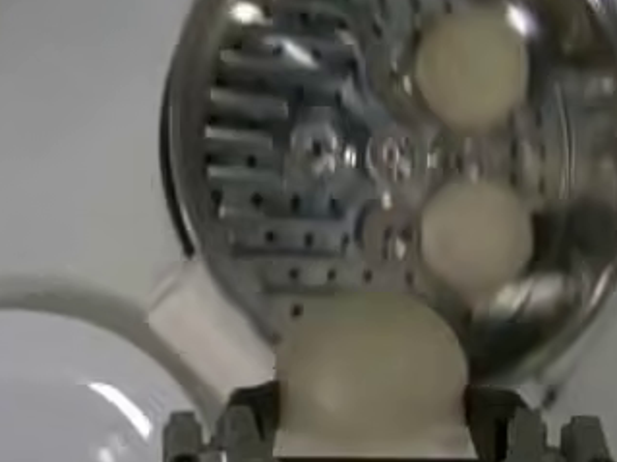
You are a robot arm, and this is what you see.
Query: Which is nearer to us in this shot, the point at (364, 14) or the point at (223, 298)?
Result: point at (223, 298)
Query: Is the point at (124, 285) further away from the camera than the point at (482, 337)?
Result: Yep.
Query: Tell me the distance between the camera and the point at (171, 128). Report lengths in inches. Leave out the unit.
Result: 14.4
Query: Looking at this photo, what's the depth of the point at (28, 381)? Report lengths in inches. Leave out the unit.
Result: 18.9
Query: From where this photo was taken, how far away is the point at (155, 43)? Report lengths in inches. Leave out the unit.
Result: 20.6
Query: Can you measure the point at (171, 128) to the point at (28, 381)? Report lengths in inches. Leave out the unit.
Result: 9.6
